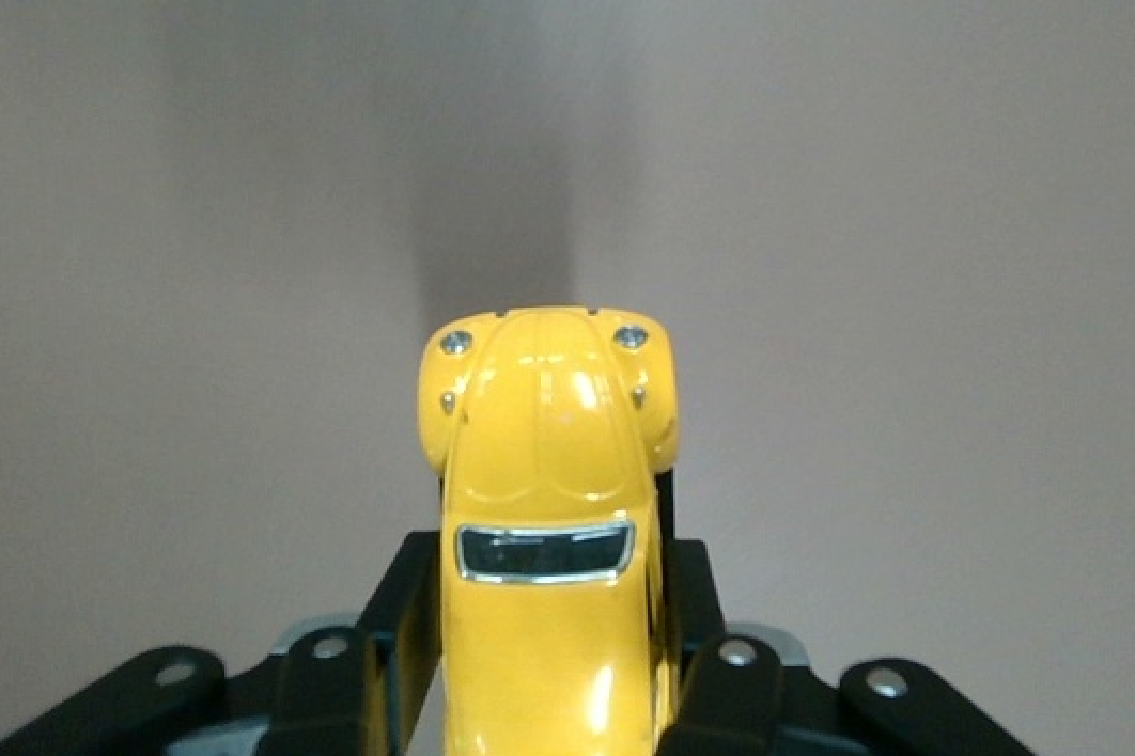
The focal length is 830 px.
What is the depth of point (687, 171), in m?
0.269
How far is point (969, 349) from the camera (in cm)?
28.4
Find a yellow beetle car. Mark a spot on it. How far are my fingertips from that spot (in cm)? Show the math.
Where the fingertips would meet: pixel (555, 612), depth ≈ 16.4 cm
Yellow beetle car: pixel (546, 402), depth ≈ 13.9 cm
Forward = object depth − fingertip depth = 13.9 − 16.4 = -2.5 cm
Right of the fingertips ≈ 0.0 cm
Down from the fingertips ≈ -4.5 cm
Total distance = √(forward² + right² + down²) = √((-2.5)² + 0.0² + (-4.5)²) = 5.1 cm
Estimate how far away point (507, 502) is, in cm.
13.8
